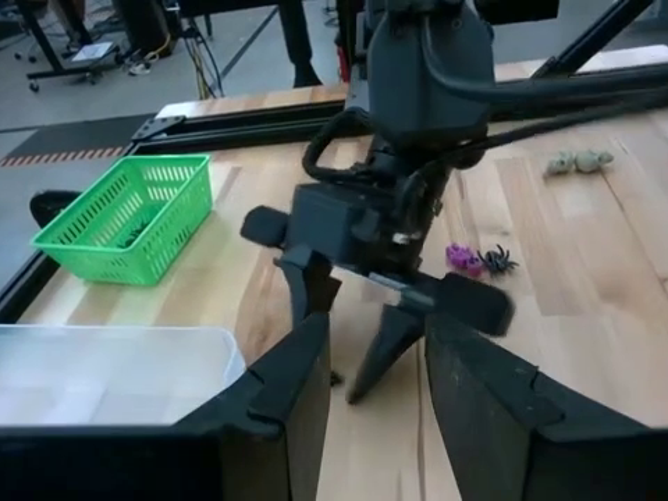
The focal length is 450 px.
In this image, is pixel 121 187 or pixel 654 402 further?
pixel 121 187

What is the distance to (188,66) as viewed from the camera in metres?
3.673

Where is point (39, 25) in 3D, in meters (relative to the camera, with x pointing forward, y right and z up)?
(3.699, -2.417, 1.845)

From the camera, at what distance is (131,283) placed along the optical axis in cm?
41.3

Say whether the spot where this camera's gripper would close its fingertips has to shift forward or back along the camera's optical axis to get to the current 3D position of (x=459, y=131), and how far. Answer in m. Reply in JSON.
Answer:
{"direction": "forward", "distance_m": 0.109}

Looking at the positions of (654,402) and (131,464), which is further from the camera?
(654,402)

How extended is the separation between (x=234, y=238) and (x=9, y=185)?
2833 mm

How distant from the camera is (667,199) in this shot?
38.7 centimetres

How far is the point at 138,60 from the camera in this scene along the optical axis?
3.788 metres

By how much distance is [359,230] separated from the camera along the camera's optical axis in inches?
9.51

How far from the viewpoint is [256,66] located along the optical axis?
10.802ft

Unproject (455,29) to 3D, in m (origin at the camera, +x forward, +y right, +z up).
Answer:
(0.211, 0.057, 0.103)

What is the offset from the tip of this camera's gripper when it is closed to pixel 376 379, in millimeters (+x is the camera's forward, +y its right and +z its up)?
(172, 16, -61)

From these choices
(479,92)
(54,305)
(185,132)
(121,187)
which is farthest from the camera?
(185,132)

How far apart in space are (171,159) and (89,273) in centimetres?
14.6

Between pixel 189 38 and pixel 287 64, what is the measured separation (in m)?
2.409

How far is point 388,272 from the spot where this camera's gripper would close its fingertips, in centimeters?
17.4

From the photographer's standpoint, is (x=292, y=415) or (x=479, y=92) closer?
(x=292, y=415)

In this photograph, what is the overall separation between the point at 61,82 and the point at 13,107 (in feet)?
1.575

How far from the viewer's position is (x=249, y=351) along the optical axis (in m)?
0.339

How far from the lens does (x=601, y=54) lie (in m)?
0.597

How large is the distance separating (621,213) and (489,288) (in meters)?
0.217

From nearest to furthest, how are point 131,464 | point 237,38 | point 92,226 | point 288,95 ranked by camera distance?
point 131,464 → point 92,226 → point 288,95 → point 237,38

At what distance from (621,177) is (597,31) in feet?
0.537

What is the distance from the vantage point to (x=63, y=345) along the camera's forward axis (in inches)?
11.99

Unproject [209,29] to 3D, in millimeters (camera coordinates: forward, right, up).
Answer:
(3589, -990, 1754)

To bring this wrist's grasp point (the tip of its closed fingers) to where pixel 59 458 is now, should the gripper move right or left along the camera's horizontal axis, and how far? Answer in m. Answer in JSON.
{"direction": "left", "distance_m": 0.033}
